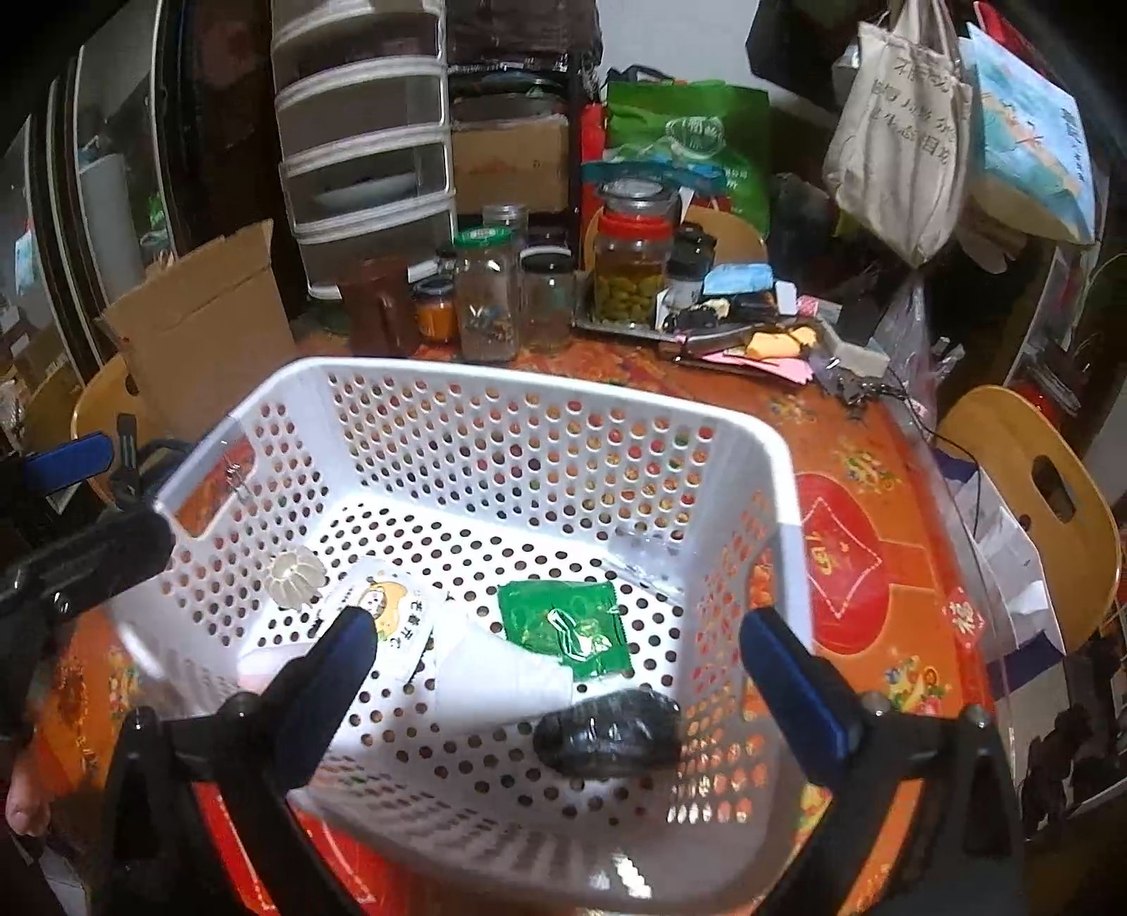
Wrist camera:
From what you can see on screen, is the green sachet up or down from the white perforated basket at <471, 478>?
Down
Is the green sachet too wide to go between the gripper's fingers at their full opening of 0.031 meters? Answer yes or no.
Yes
